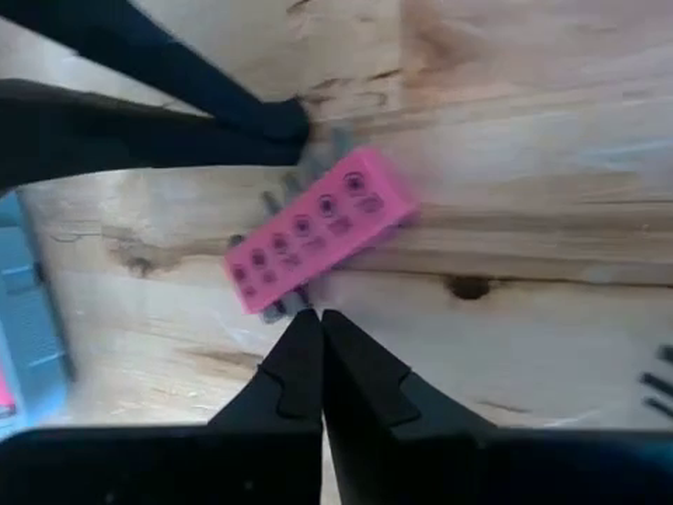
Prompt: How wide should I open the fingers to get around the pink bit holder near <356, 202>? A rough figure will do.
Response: Close to 2 centimeters.

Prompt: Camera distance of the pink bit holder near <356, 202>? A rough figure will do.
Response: 10 centimeters.

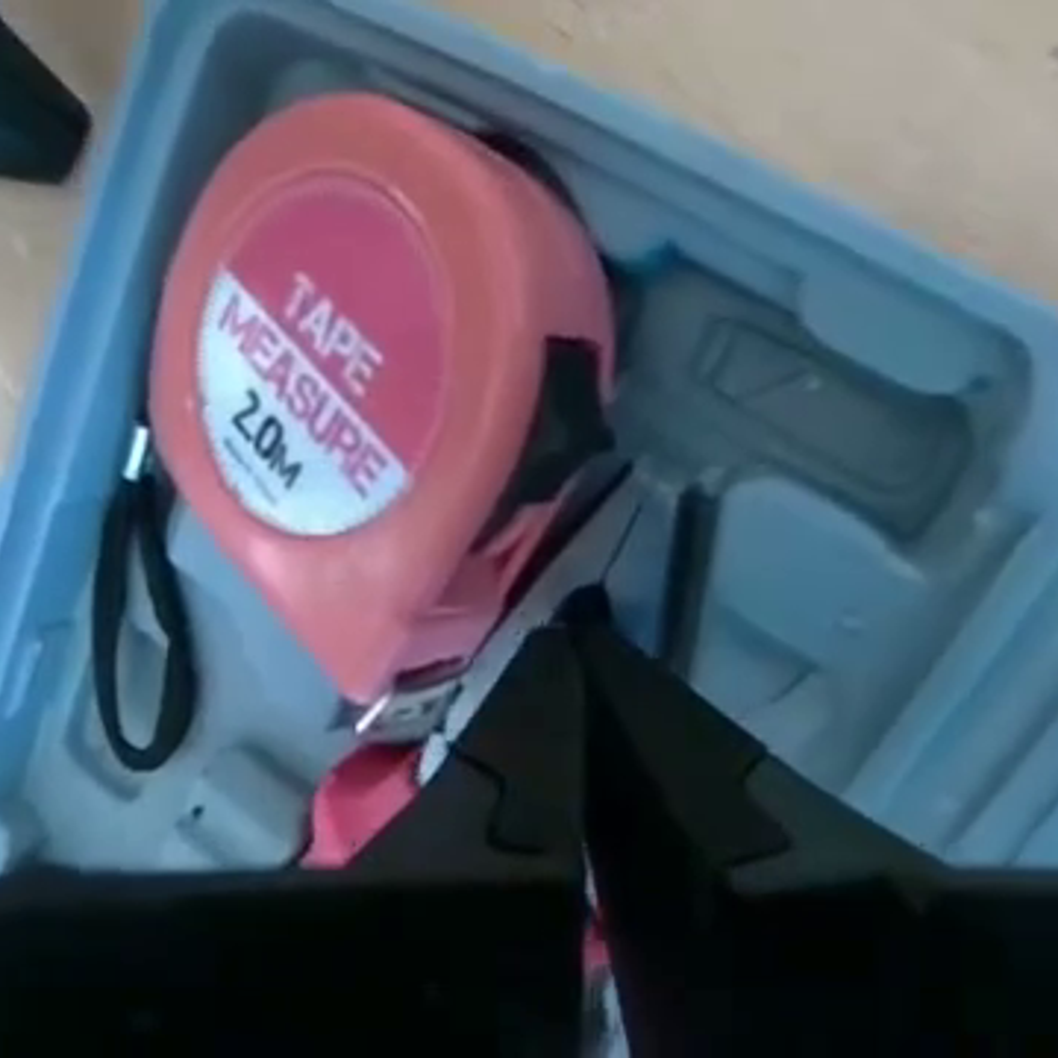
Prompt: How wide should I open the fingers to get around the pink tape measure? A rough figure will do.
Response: Close to 6 centimeters.

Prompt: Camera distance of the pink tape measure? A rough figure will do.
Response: 10 centimeters.

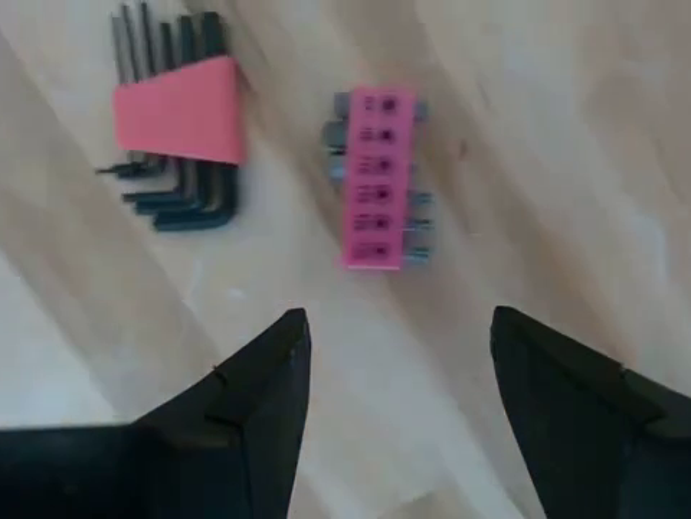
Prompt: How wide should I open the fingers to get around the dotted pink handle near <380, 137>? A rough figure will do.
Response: Close to 2 centimeters.

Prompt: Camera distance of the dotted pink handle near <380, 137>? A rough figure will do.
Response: 13 centimeters.

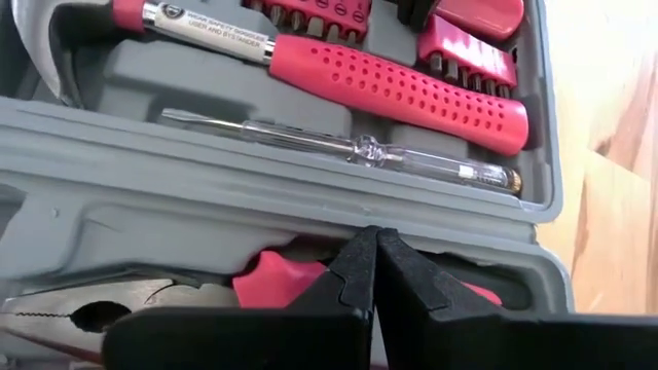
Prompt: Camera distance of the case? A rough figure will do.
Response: 9 centimeters.

